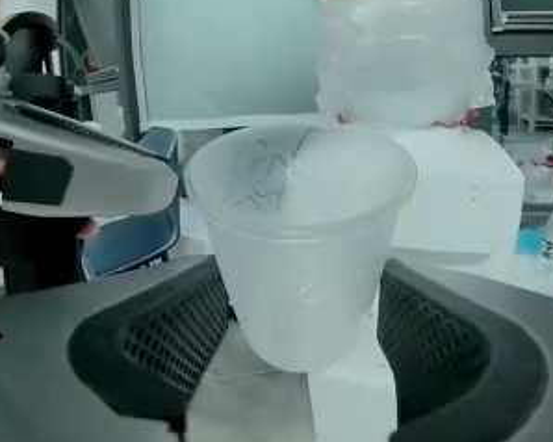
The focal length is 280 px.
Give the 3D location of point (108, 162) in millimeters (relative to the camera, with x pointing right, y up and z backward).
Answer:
(-69, 20, -106)

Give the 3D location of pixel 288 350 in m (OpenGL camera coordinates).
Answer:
(0.004, -0.049, -0.108)

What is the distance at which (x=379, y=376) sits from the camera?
20.12 inches

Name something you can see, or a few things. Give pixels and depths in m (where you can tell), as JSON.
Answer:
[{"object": "clear plastic cup", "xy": [297, 236]}, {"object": "dispenser", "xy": [461, 188], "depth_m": 0.273}]

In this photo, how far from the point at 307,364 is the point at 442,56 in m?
0.348

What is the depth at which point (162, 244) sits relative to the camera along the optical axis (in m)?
1.026

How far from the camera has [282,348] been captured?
10.8 cm

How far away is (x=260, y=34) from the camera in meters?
0.973

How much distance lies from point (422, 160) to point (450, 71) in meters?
0.125

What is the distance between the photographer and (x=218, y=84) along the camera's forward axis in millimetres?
1184

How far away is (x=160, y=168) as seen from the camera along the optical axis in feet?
0.418

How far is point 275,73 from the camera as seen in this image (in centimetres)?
102.5

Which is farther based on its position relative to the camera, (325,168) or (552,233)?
(552,233)

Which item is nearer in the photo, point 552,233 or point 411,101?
point 411,101

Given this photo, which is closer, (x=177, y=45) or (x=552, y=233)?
(x=552, y=233)

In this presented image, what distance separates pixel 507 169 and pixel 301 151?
0.981ft

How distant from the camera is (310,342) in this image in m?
0.103

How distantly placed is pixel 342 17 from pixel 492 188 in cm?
27.8
